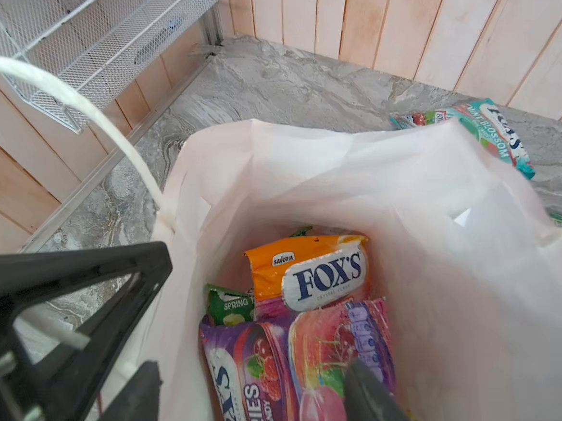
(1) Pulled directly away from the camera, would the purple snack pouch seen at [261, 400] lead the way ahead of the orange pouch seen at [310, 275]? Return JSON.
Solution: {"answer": "no"}
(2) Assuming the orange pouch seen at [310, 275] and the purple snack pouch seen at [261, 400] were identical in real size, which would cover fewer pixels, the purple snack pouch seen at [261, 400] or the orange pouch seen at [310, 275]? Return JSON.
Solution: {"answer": "the orange pouch"}
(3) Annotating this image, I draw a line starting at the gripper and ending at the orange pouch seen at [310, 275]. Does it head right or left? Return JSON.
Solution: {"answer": "right"}
